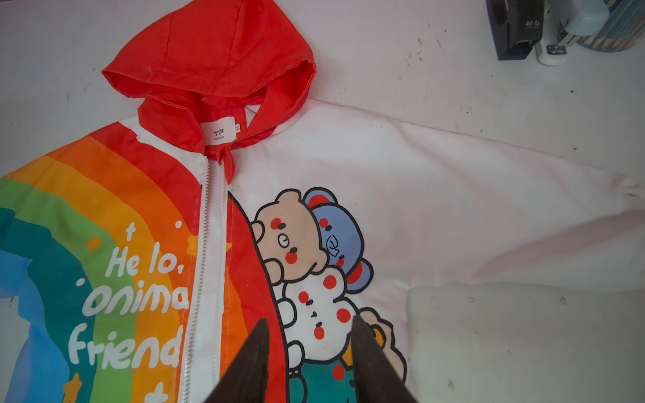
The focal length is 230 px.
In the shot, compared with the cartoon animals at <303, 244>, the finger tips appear lower.
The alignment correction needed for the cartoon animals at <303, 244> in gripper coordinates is 1.4 cm to the left and 5.6 cm down.
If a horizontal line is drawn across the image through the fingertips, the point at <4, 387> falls below it.
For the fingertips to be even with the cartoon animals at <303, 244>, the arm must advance 13.1 cm.
